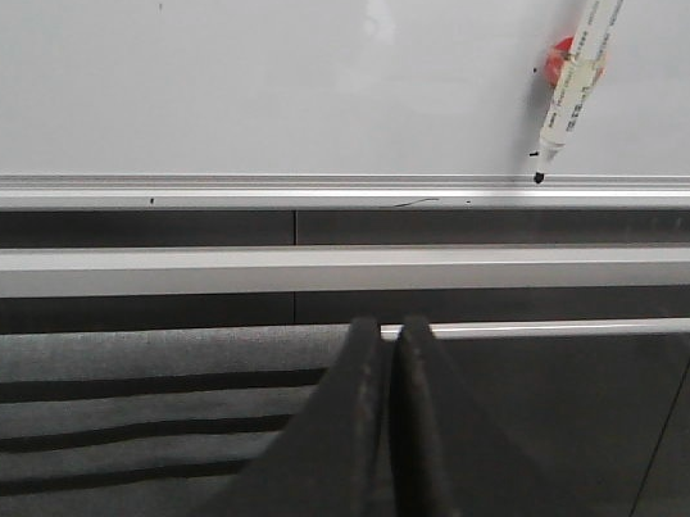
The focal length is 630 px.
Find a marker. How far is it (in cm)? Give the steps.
Location: (584, 64)
Edges: (575, 35), (605, 46)
Span in pixels = √((605 - 575)² + (46 - 35)²) = 32 px
Real span ≈ 1.4 cm
Depth = focal length × real span / span in pixels = 630 × 1.4 / 32 = 27.6 cm
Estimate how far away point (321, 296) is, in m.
0.37
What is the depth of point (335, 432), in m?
0.07
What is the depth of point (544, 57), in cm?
31.3
